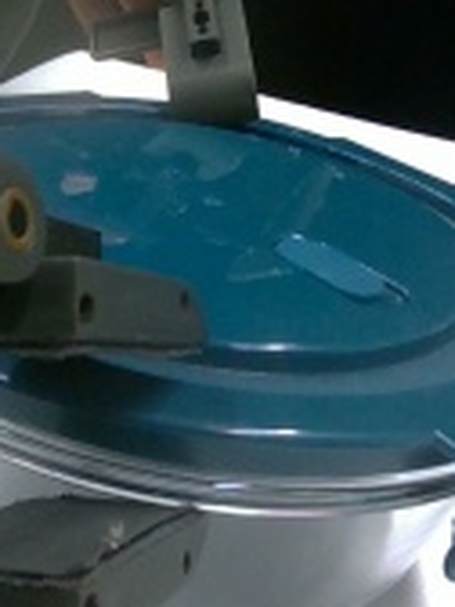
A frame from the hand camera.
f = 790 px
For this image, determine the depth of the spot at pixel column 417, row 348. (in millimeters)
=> 116 millimeters
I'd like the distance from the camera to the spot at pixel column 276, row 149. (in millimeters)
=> 209 millimeters
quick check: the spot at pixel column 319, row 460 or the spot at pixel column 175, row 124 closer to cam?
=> the spot at pixel column 319, row 460
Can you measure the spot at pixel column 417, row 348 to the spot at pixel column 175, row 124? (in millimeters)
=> 123 millimeters
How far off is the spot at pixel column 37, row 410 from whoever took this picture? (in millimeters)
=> 91 millimeters
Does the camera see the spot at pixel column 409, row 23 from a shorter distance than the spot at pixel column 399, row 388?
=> no
